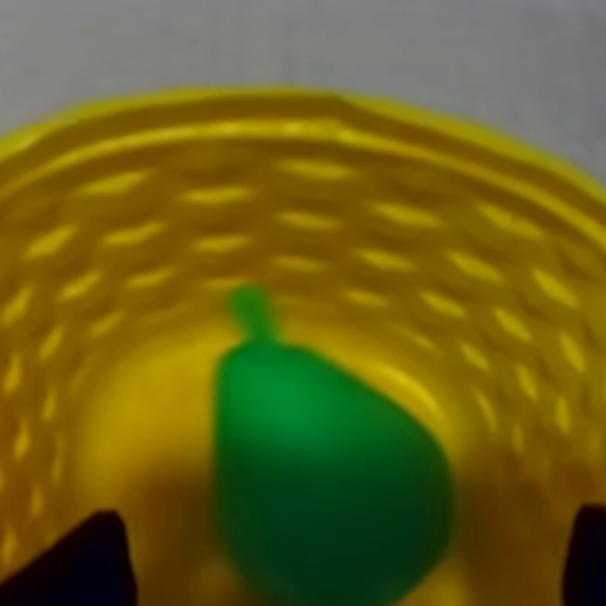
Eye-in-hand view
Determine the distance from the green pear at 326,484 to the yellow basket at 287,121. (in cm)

11.0 cm

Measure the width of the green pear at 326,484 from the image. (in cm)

8.4 cm

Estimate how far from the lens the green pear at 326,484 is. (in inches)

8.8 in

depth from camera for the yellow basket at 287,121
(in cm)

16.3 cm

